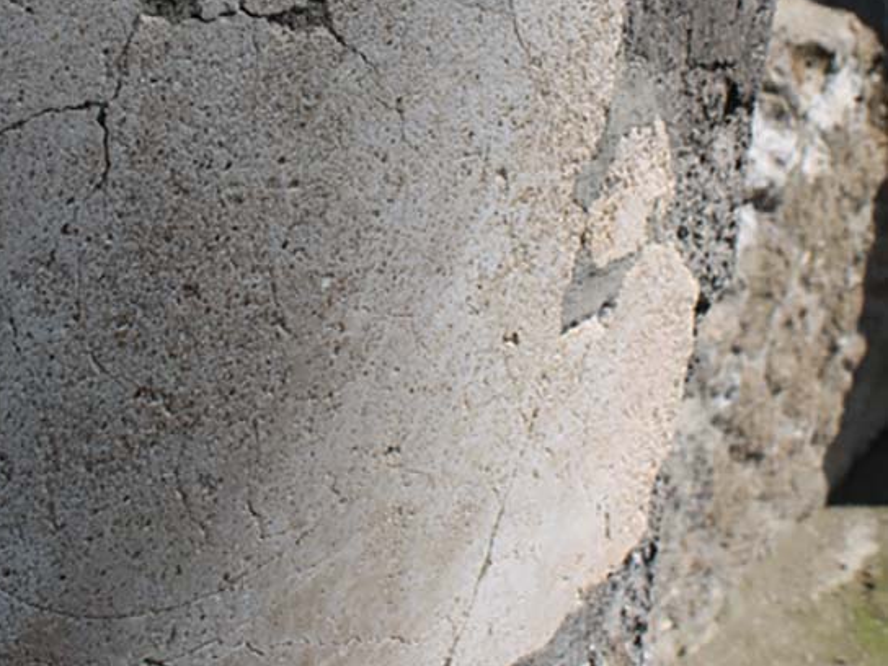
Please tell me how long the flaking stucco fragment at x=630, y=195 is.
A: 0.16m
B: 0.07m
B
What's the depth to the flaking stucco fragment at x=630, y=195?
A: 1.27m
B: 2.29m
A
